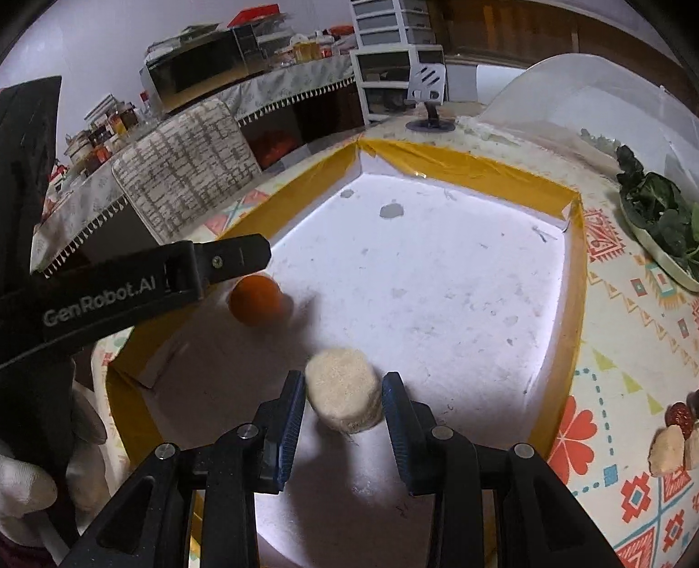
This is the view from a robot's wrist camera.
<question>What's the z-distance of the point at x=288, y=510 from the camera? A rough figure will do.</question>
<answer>101mm</answer>
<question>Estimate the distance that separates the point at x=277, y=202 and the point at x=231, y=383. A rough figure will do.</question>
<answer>150mm</answer>
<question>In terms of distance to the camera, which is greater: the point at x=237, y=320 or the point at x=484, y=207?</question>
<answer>the point at x=484, y=207</answer>
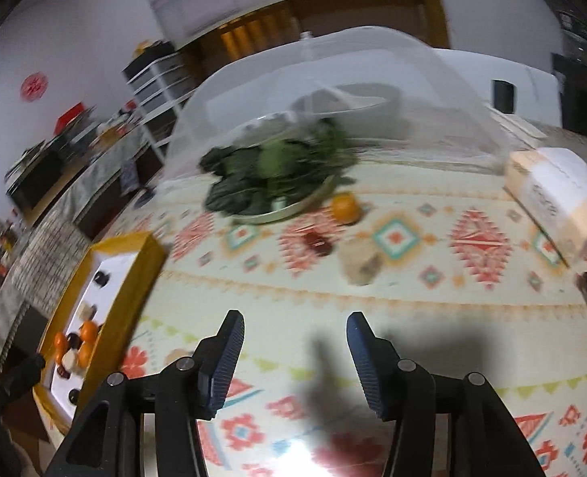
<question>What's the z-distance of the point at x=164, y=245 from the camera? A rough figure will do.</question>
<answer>359mm</answer>
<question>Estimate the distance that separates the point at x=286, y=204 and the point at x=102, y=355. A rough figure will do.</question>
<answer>290mm</answer>
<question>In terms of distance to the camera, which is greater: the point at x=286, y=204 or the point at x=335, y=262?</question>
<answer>the point at x=286, y=204</answer>
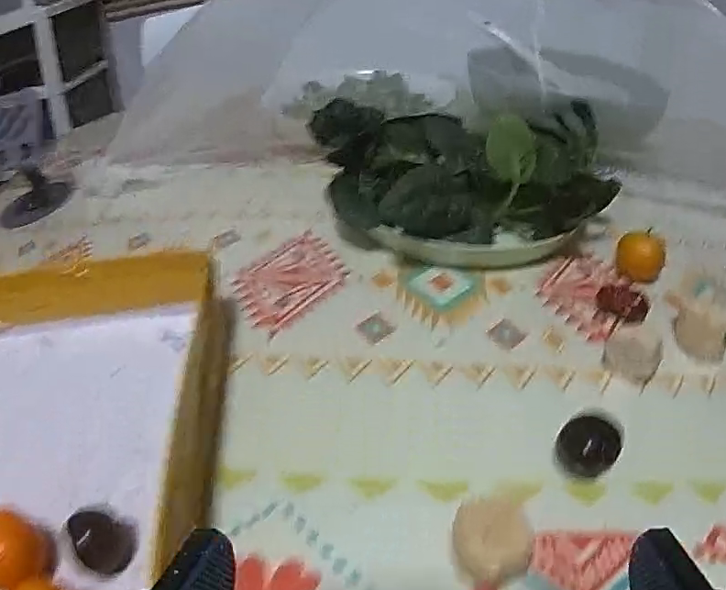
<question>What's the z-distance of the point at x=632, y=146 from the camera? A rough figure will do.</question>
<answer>421mm</answer>
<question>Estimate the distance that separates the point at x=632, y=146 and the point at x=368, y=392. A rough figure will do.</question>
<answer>318mm</answer>
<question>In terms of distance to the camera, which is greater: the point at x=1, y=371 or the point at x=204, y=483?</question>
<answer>the point at x=1, y=371</answer>
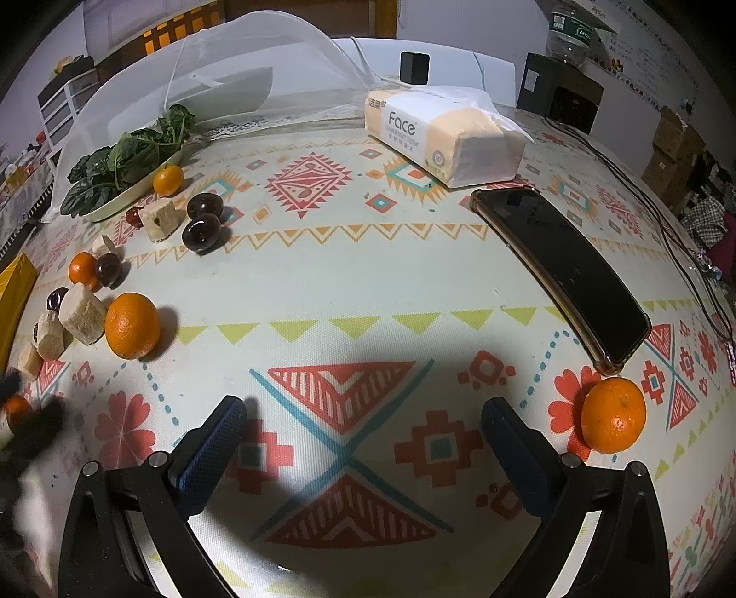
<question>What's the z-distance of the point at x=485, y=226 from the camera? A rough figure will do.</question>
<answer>182mm</answer>
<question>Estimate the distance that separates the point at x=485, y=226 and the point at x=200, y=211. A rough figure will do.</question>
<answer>205mm</answer>
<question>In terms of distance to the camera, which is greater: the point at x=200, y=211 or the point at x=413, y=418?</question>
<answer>the point at x=200, y=211</answer>
